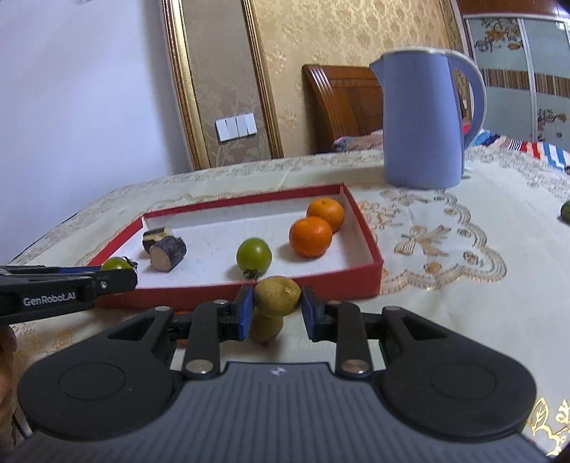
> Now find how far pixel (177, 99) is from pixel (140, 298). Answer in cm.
About 93.0 cm, straight-line.
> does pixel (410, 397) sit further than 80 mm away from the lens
No
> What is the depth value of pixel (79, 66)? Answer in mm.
Approximately 707 mm.
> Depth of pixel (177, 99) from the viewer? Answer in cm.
Looks like 90.5 cm.
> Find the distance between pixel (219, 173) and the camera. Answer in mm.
Approximately 690 mm.
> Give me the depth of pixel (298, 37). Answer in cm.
Maybe 110.2 cm.
